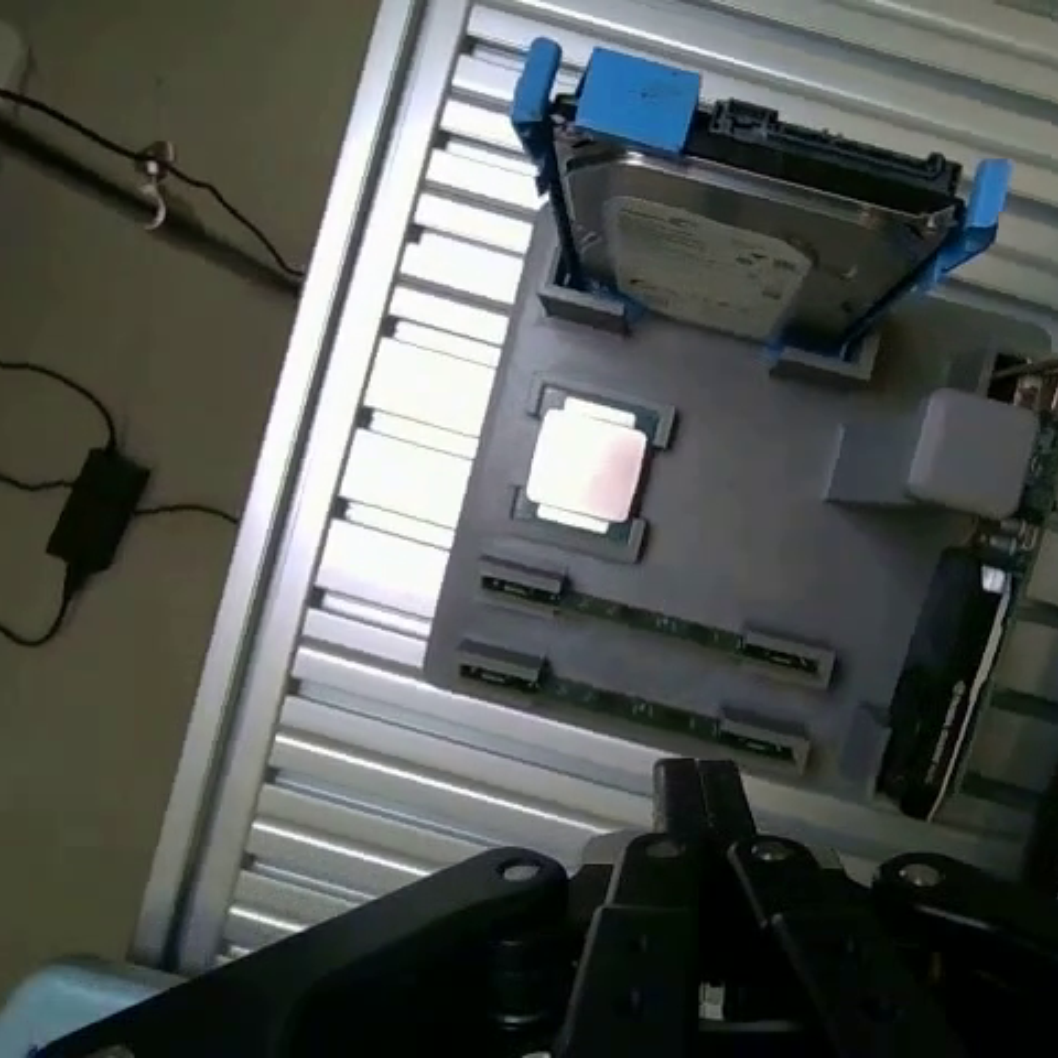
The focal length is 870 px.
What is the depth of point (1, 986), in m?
1.28
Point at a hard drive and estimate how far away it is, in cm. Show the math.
Position in the image: (728, 219)
Edges: (529, 151), (944, 271)
Span in pixels = √((944 - 529)² + (271 - 151)²) = 432 px
True span ≈ 11.0 cm
Distance = focal length · true span / span in pixels = 870 · 11.0 / 432 = 22.2 cm
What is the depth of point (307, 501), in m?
0.36
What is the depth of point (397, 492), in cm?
36.5
